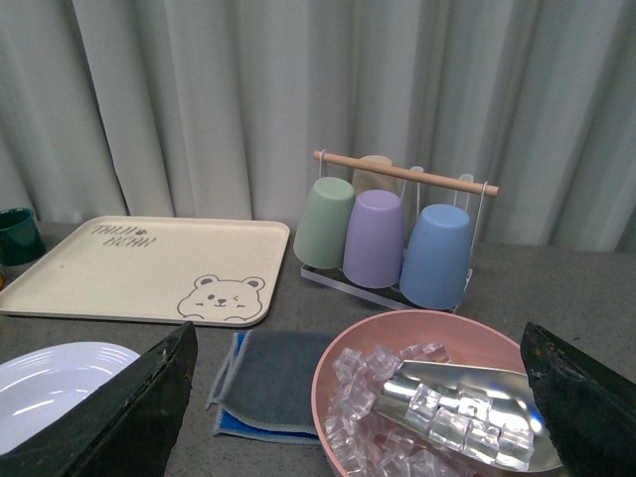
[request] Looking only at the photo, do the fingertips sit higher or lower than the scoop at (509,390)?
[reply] Higher
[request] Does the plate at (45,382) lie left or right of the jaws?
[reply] Left
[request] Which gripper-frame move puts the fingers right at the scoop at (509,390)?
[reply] Right 14.0 cm, then down 18.2 cm, then forward 13.2 cm
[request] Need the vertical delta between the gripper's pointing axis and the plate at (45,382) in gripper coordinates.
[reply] Down 26.2 cm
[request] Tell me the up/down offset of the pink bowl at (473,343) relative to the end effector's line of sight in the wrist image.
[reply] Down 20.2 cm
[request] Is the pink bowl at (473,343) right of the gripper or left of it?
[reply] Right
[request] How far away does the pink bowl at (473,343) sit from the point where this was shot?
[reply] 37.7 cm
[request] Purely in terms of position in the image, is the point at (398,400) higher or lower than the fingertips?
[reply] Lower
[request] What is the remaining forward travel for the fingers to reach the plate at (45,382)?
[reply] 20.6 cm
